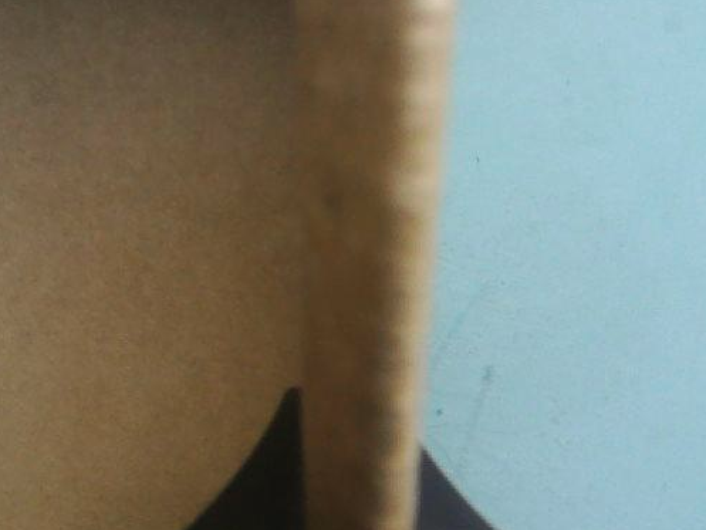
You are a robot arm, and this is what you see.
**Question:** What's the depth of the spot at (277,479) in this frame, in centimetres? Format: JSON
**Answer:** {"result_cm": 8.8}

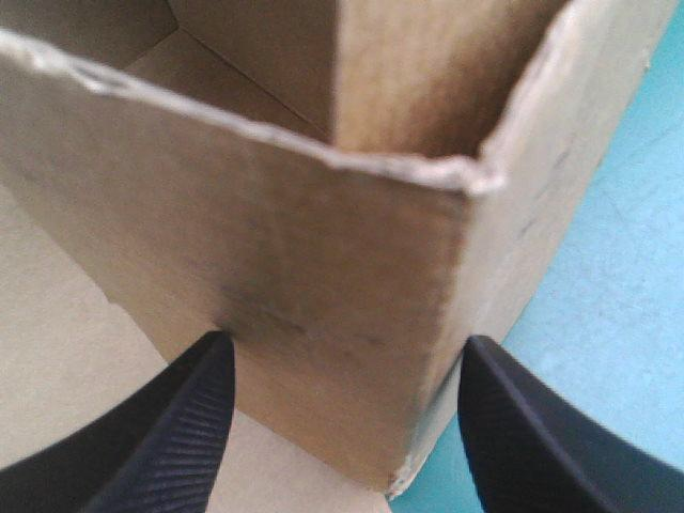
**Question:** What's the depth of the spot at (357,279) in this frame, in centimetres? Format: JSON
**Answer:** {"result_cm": 7.3}

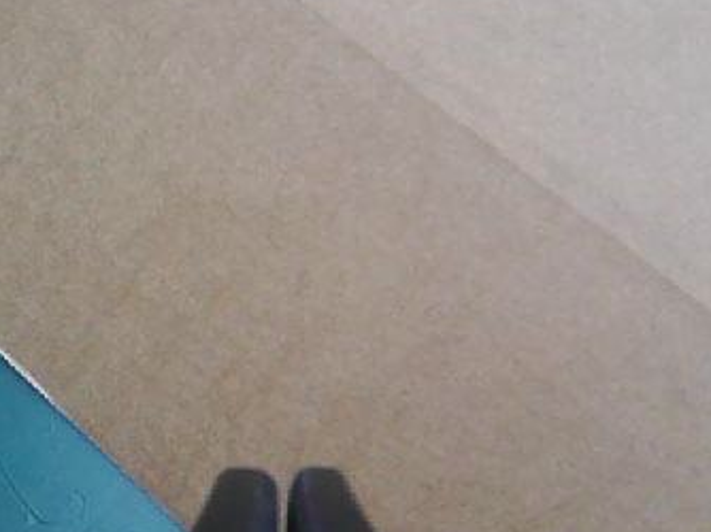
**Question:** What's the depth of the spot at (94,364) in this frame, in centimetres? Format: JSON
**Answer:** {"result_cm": 22.2}

